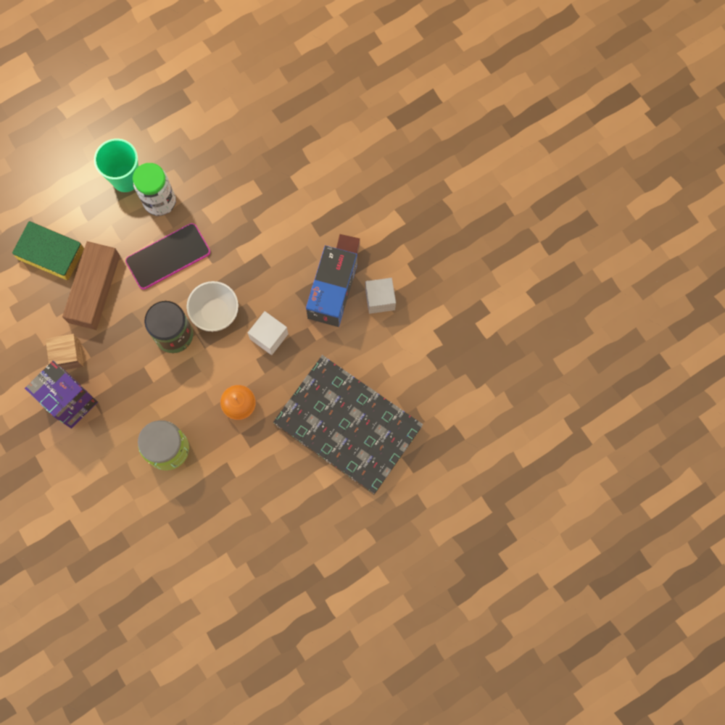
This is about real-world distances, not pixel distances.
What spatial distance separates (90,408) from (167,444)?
199 mm

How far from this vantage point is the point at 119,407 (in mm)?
2074

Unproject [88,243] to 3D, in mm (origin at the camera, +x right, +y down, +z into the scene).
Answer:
(-518, -224, 2095)

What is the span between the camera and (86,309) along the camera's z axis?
2066 mm

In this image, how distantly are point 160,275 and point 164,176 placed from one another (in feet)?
0.631

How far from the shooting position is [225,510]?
2.033 metres

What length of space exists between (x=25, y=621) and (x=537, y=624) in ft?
3.011

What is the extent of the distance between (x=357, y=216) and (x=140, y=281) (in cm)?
43.7

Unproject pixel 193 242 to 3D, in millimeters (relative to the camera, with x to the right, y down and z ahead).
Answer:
(-326, -231, 2138)

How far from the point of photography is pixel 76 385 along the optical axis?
77.01 inches

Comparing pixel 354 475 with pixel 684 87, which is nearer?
pixel 354 475

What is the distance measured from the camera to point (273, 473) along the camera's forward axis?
2049 millimetres

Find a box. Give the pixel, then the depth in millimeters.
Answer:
(331, 286), 2049 millimeters

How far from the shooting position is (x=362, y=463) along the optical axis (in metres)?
2.029

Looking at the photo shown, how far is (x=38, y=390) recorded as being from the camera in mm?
1953

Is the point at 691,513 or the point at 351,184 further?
the point at 351,184

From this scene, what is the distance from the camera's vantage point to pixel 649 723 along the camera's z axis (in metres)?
1.957

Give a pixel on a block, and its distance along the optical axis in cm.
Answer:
(380, 295), 207.5 cm
